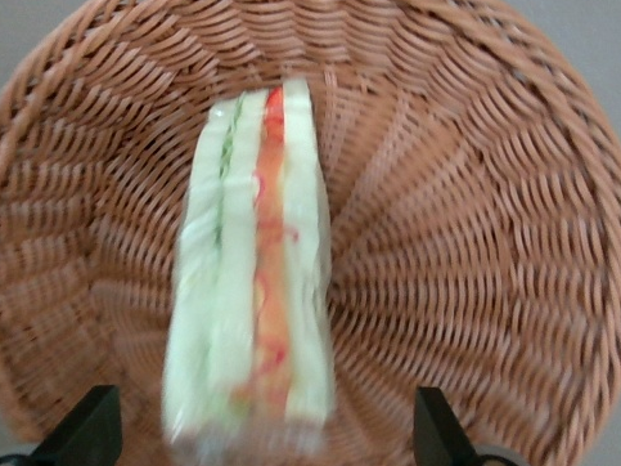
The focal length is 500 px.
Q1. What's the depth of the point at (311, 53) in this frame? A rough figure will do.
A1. 22 cm

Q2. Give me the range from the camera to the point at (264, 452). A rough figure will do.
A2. 14 cm

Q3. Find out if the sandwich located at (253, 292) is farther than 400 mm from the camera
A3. No

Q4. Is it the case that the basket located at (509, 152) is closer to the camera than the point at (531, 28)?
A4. No

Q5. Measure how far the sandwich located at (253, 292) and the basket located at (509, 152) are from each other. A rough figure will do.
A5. 14 cm

